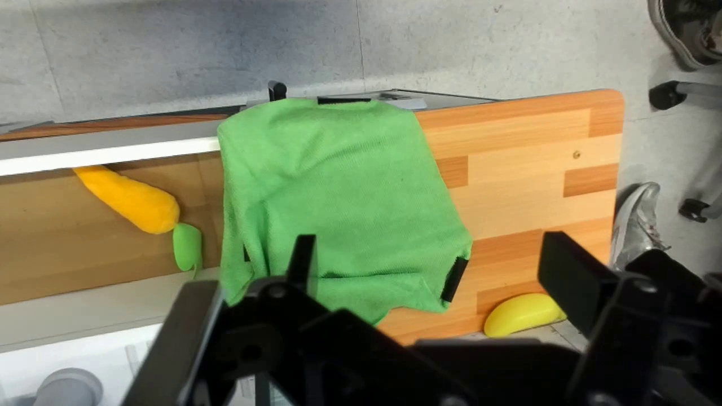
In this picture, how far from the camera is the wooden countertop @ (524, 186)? Roughly 427 millimeters
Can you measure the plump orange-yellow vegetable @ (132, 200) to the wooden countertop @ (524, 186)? Roughly 391 millimeters
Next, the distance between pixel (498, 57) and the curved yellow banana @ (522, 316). Roughly 723 millimeters
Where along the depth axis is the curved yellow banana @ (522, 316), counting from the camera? Roughly 464 millimeters
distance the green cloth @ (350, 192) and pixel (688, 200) Roughly 1319 millimeters
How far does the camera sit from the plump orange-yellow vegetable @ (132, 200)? Roughly 401 millimeters
